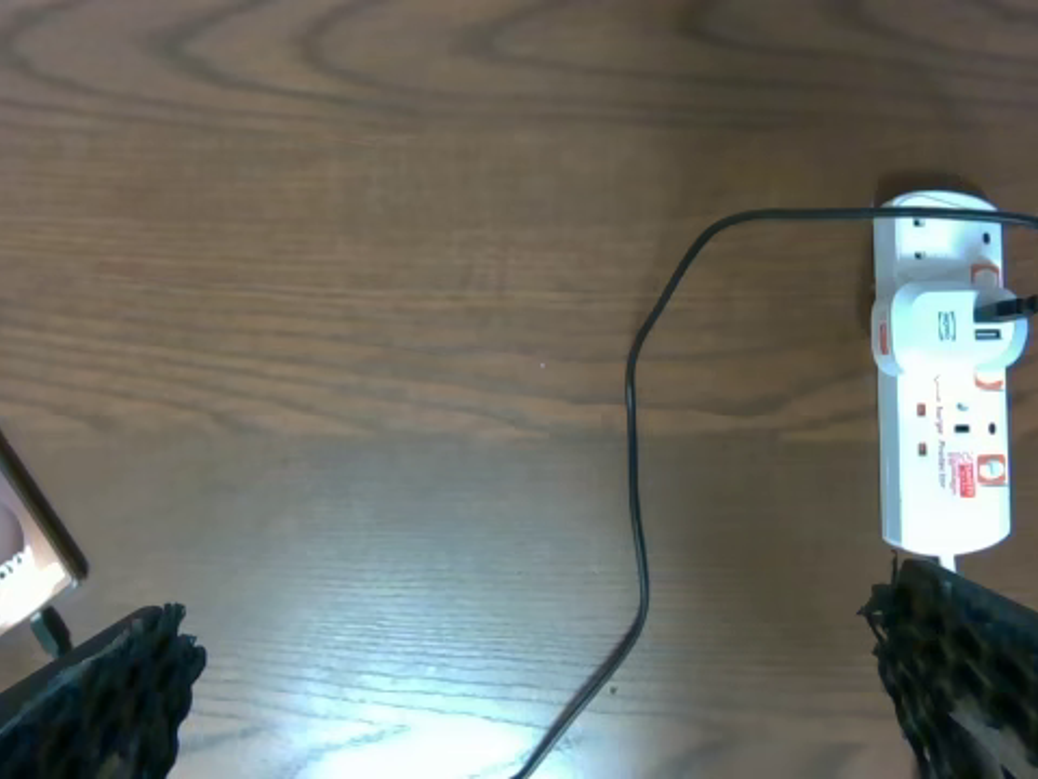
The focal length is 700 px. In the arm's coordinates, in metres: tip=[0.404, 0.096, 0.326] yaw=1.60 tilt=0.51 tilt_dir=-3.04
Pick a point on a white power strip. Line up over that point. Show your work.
White power strip: at (943, 353)
Going straight down, the gripper lands at: (531, 486)
Gap right in the picture ≈ 0.216 m
Gap up in the picture ≈ 0.075 m
Picture right, in the arm's axes = (cos(yaw), sin(yaw)) = (cos(1.60), sin(1.60)) = (-0.029, 1.000)
Picture up, in the arm's axes = (-sin(yaw), cos(yaw)) = (-1.000, -0.029)
Move = gap right * picture right + gap up * picture up = 0.216 * (-0.029, 1.000) + 0.075 * (-1.000, -0.029) = (-0.081, 0.214) m
Target = tip + move = (0.404, 0.096) + (-0.081, 0.214) = (0.323, 0.310) m
Length of the move = sqrt((-0.081)^2 + 0.214^2) = 0.229 m
Already lined up (within 0.02 m)? 0.229 >= 0.02, so no
